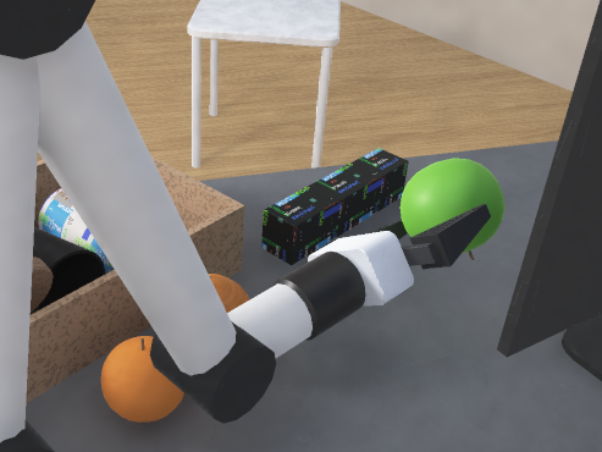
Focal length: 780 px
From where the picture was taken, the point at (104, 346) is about 64.6 cm away.
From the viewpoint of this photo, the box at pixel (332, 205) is 78.9 cm away.
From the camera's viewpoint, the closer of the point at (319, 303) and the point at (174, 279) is the point at (174, 279).
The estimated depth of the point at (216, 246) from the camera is 71.5 cm.
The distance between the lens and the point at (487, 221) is 61.7 cm.
